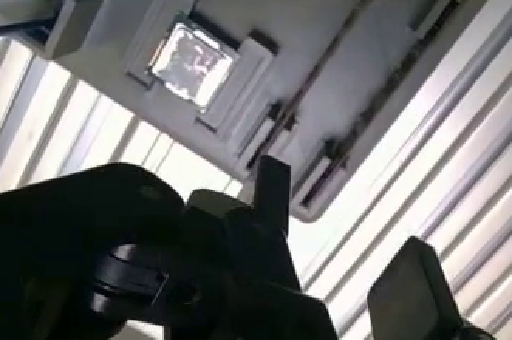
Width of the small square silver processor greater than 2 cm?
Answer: yes
